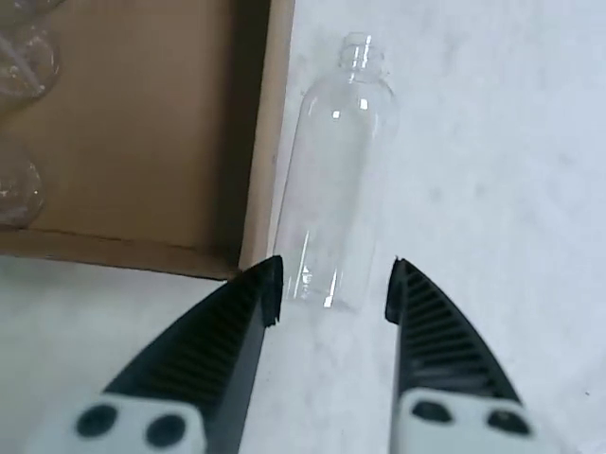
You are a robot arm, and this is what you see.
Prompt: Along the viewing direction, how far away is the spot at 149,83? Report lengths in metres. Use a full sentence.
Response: The spot at 149,83 sits 0.215 meters from the camera.

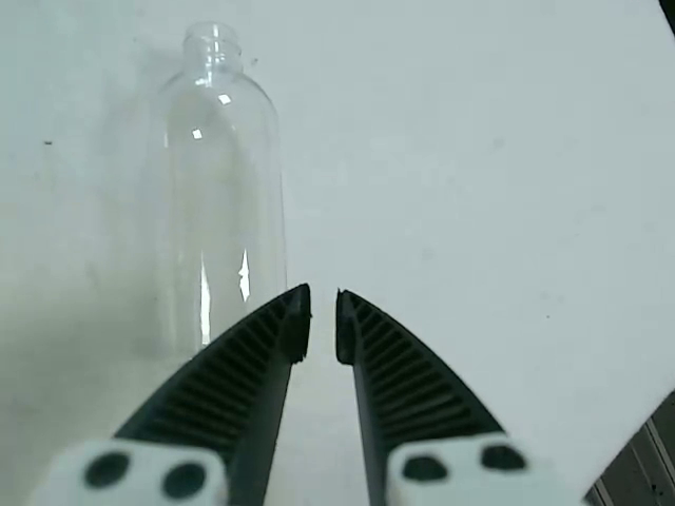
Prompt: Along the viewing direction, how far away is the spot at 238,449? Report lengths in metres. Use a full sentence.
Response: The spot at 238,449 sits 0.083 meters from the camera.

